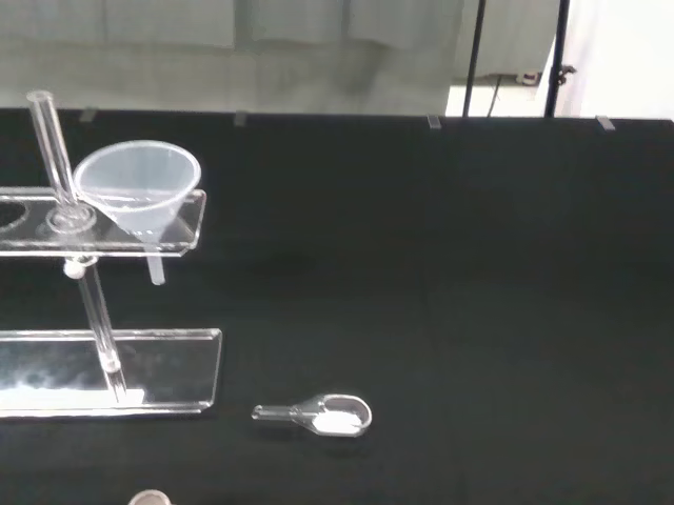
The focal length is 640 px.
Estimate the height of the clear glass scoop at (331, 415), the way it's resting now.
around 1.6 centimeters
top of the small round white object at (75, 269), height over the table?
around 15.6 centimeters
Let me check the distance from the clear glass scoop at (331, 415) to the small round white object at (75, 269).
around 25.1 centimeters
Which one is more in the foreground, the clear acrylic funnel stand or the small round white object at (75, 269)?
the small round white object
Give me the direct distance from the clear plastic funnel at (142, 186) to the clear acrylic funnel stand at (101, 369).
around 20.3 centimeters
